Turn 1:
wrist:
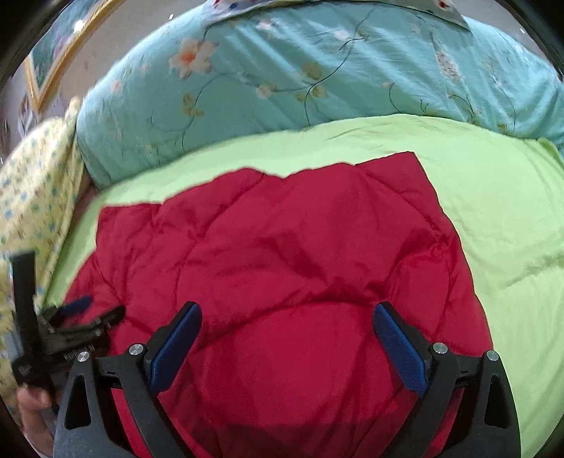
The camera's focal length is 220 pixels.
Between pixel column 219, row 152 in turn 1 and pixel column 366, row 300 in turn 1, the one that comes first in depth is pixel column 366, row 300 in turn 1.
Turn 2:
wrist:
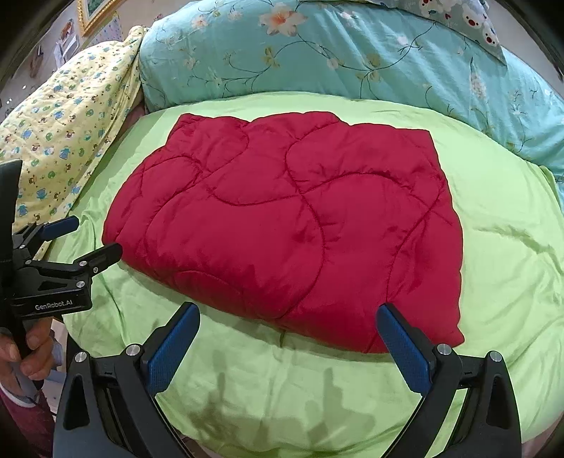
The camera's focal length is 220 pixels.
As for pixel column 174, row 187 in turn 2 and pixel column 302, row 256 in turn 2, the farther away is pixel column 174, row 187 in turn 2.
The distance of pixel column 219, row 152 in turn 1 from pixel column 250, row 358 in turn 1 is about forty-three centimetres.
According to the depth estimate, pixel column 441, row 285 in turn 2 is sixteen centimetres from the camera.
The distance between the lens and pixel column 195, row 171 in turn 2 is twenty-six centimetres.
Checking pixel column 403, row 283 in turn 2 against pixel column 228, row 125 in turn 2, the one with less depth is pixel column 403, row 283 in turn 2.
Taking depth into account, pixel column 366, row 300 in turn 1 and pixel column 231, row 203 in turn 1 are thirteen centimetres apart.
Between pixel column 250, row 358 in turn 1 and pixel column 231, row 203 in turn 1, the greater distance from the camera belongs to pixel column 231, row 203 in turn 1.
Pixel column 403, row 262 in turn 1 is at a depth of eleven centimetres.
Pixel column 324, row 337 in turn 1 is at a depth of ten centimetres.
